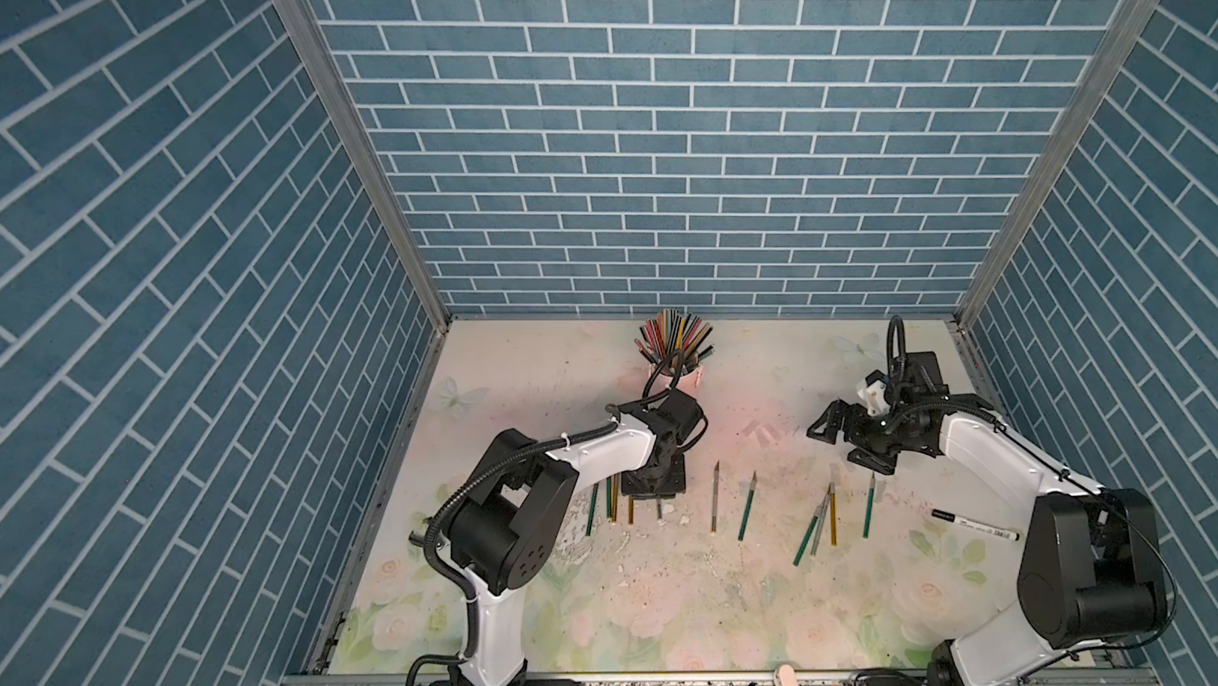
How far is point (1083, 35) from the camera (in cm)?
83.1
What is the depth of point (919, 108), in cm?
91.6
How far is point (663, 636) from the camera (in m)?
0.814
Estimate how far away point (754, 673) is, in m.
0.786
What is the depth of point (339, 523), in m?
0.918
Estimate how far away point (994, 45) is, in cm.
84.3
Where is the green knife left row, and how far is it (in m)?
(754, 478), 0.983 m
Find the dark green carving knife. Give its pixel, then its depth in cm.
(807, 535), 91.5 cm
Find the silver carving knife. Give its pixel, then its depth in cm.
(817, 535), 91.6 cm
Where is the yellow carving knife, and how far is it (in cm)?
(835, 497), 95.7 cm
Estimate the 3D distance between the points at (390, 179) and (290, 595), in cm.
70.5
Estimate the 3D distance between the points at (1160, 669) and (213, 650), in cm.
124.3
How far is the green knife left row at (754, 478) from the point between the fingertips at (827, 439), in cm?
15.2
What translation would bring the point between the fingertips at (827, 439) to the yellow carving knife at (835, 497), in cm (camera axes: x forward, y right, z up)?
3.6, 2.3, -10.6
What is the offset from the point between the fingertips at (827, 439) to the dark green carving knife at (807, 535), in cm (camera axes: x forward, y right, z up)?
-0.6, -3.5, -15.8
